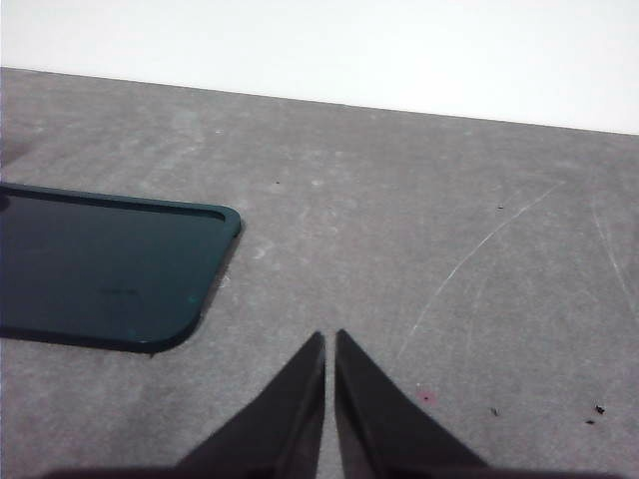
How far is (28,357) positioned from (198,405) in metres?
0.103

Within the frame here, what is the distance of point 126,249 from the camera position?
33.7cm

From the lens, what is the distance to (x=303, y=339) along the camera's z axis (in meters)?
0.281

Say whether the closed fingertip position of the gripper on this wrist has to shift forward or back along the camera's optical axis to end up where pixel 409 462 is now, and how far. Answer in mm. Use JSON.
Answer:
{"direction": "back", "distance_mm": 56}

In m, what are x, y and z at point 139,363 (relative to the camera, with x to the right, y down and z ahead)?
(-0.106, 0.071, 0.255)

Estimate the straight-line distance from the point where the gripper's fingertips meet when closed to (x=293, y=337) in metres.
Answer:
0.163

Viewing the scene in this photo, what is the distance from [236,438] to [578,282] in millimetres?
352

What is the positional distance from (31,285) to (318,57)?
0.501 metres

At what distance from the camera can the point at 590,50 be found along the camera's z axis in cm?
62.0

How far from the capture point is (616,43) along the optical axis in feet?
2.009

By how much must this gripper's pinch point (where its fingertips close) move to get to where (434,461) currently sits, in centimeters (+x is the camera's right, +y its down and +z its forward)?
(1.5, 0.3, -5.6)

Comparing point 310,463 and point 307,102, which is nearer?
point 310,463

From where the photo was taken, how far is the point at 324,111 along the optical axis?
0.664 meters

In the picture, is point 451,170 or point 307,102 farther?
point 307,102

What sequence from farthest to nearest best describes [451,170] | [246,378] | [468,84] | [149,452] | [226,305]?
[468,84], [451,170], [226,305], [246,378], [149,452]

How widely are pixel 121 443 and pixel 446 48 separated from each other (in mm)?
618

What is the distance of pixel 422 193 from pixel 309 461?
396 mm

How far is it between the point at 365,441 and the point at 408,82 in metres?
0.655

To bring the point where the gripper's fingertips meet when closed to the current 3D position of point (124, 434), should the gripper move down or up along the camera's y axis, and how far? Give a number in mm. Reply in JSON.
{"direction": "down", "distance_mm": 66}

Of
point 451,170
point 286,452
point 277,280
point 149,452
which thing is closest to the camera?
point 286,452

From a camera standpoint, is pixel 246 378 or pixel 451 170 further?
pixel 451 170

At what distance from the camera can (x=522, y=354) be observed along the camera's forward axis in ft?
0.937

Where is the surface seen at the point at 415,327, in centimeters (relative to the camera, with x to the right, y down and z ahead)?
(5.8, 5.9, 29.7)

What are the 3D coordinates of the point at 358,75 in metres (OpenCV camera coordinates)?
(0.047, -0.241, 0.667)

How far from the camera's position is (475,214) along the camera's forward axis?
43.6cm

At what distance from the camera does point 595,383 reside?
0.270m

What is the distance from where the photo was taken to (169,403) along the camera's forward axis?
0.236 m
